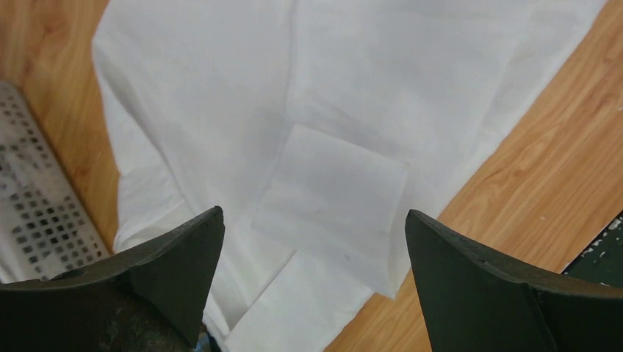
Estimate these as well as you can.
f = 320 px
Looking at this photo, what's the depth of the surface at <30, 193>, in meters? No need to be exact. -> 0.32 m
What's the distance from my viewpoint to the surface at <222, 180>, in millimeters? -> 321 mm
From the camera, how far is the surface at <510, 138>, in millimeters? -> 243 mm
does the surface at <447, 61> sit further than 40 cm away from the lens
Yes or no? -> no
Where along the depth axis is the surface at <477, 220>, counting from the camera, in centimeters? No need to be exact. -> 26 cm
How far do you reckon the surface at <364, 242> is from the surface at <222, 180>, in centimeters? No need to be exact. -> 15 cm
